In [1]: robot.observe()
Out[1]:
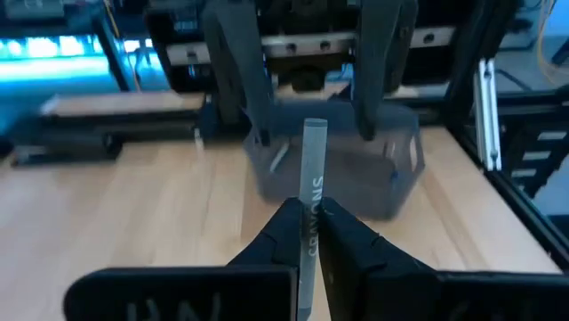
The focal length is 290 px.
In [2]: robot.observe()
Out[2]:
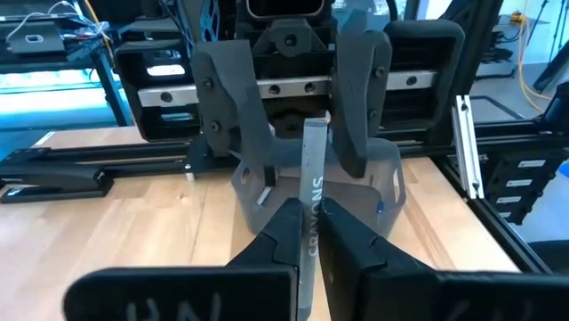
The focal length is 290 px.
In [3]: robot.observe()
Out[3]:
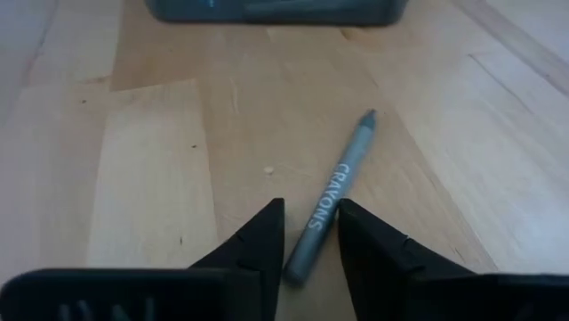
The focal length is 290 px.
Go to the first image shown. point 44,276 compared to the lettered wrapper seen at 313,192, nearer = lettered wrapper seen at 313,192
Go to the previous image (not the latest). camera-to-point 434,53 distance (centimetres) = 16.9
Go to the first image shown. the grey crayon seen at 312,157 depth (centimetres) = 10.0
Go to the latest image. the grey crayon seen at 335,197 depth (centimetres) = 10.1
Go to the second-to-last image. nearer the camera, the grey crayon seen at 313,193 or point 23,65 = grey crayon seen at 313,193
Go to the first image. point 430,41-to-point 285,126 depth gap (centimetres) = 26.5
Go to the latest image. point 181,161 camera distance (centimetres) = 11.1
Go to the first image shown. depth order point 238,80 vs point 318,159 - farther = point 238,80
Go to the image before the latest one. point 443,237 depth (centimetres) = 36.2
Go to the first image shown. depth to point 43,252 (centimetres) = 32.4
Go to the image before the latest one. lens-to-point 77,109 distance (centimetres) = 242.1
